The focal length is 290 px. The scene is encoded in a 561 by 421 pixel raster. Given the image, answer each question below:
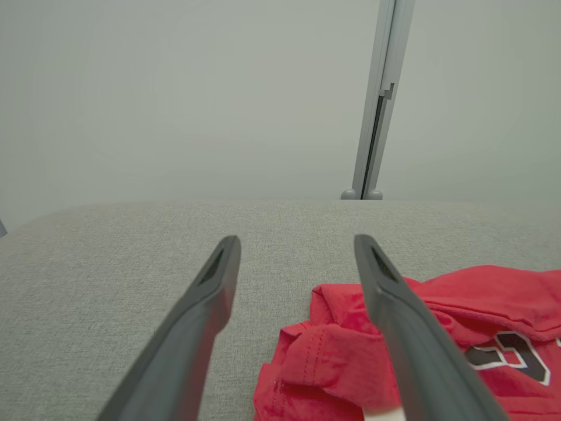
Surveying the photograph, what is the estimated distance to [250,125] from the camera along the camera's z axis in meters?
0.71

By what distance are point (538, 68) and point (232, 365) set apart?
2.918 ft

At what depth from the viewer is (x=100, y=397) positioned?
7.03 inches

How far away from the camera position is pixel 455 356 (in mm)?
57

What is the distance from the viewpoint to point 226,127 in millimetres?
710

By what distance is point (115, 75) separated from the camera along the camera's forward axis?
0.66 m

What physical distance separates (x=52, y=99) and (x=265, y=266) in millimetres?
715

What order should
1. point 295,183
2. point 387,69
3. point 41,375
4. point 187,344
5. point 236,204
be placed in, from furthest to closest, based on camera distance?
point 295,183, point 387,69, point 236,204, point 41,375, point 187,344

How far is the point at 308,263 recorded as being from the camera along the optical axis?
287 millimetres

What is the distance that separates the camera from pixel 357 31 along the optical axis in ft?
1.99

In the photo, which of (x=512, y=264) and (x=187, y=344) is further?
(x=512, y=264)

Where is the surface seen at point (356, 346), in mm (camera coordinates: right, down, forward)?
(38, 68, 136)

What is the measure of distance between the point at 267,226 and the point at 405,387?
0.30 metres

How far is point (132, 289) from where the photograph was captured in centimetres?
26.2

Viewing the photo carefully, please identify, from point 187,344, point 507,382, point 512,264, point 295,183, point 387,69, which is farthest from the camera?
point 295,183

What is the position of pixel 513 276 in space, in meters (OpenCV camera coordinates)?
(0.192, 0.054, 0.212)

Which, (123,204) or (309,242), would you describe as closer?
(309,242)

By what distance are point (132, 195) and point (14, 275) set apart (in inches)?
21.11

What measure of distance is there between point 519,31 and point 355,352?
0.82 m

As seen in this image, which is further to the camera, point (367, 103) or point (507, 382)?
point (367, 103)

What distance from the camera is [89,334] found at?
220 mm

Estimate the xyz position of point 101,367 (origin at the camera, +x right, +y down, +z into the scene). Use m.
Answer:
(-0.122, 0.107, 0.196)

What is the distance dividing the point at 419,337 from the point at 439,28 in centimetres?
74.9
